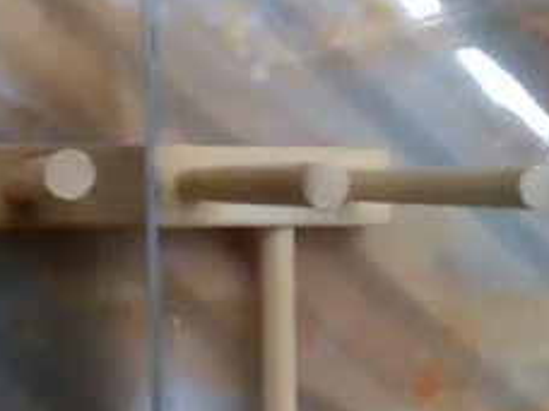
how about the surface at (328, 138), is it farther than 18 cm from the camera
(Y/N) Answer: Y
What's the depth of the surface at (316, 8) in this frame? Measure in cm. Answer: The depth is 30.8 cm.
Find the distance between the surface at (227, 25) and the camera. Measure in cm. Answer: It's roughly 29.9 cm from the lens.
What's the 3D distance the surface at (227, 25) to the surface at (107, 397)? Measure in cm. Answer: That's roughly 10.6 cm.
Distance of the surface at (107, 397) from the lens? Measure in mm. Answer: Estimated at 286 mm.
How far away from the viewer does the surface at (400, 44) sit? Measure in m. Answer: Roughly 0.317 m from the viewpoint.
